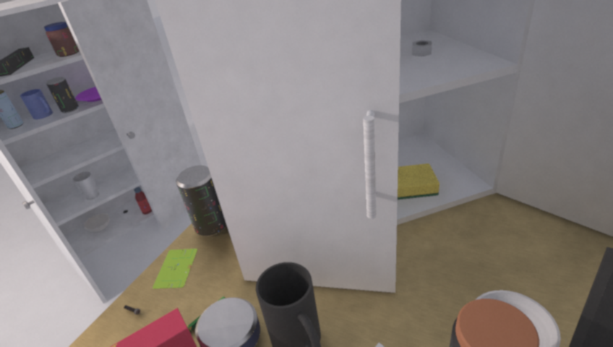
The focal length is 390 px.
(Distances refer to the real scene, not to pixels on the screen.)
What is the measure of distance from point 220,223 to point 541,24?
601mm

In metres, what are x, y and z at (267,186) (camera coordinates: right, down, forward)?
(-0.051, 0.016, 0.501)

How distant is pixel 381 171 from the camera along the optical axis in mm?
454

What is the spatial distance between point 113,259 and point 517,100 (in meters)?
1.627

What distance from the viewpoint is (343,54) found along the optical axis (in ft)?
1.251

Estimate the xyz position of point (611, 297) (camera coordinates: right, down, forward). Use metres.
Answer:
(0.293, 0.119, 0.373)

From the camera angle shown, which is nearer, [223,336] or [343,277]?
[223,336]

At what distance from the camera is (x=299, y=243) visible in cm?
55.2

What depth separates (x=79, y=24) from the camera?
4.171 ft

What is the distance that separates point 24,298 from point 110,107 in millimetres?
844

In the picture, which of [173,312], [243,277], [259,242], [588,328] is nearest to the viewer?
[588,328]

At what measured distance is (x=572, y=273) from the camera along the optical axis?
1.865 feet

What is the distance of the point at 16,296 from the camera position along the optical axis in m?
1.550

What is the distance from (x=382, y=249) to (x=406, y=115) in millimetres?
432

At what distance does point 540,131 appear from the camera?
616 mm

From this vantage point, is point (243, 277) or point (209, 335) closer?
point (209, 335)

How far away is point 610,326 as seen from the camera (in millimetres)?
382
